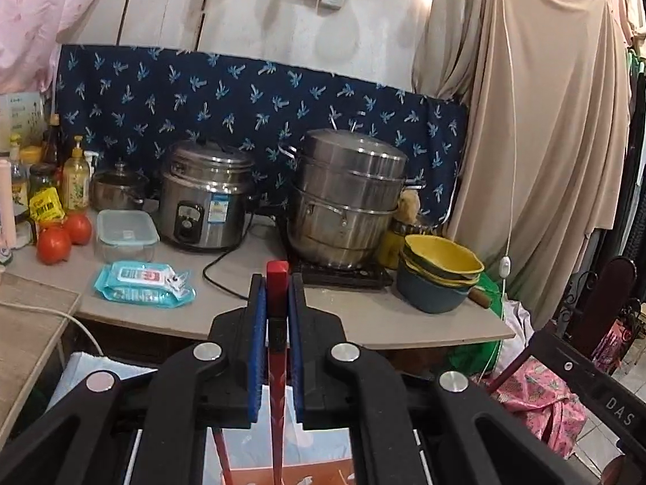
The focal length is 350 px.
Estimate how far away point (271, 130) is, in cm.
110.6
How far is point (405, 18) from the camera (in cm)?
116.7
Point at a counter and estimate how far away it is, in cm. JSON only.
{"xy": [219, 296], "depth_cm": 72.5}
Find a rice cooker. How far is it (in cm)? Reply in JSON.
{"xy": [205, 202], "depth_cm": 84.2}
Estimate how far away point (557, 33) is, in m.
0.91
